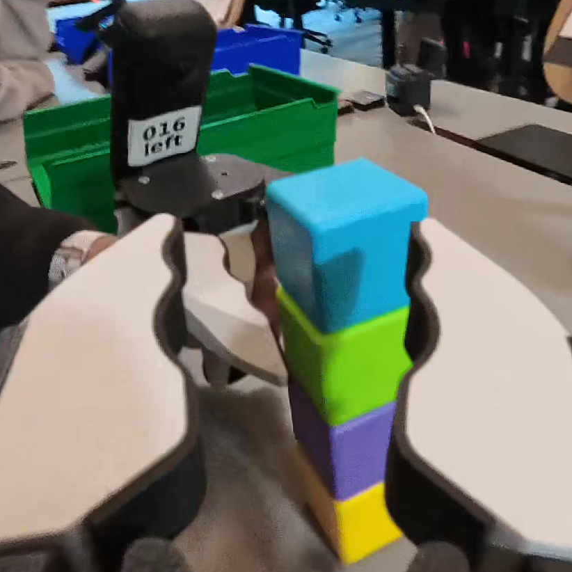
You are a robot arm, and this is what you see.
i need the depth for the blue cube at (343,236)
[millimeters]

168 millimeters

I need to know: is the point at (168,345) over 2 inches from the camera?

Yes

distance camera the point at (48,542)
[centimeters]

6.4 centimeters

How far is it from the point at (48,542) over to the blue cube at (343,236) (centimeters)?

12.1 centimeters

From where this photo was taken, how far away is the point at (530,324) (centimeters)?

9.5 centimeters

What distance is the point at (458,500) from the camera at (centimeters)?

6.8 centimeters

